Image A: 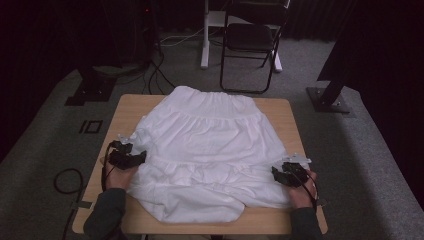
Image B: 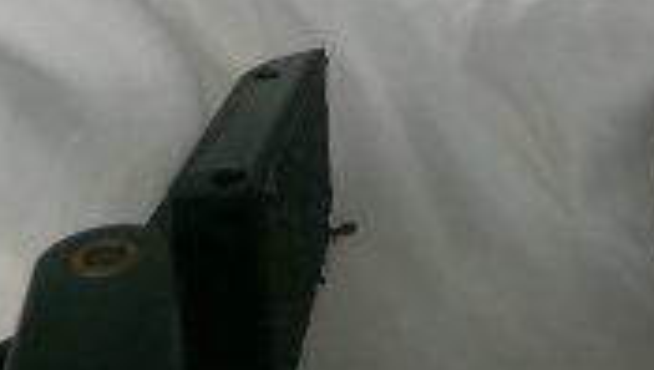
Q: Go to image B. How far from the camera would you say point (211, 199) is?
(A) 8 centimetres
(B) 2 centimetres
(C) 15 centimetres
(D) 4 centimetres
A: A
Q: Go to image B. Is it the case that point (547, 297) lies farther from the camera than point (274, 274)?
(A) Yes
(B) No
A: A
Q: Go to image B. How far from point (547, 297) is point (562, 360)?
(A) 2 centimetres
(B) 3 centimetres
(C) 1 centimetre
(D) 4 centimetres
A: C
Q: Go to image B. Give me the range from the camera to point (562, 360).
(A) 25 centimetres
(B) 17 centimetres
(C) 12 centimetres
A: C
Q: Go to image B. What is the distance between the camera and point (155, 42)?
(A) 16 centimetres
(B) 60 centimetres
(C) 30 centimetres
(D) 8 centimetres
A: A
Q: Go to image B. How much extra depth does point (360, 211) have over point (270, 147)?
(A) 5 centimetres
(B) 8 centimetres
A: A
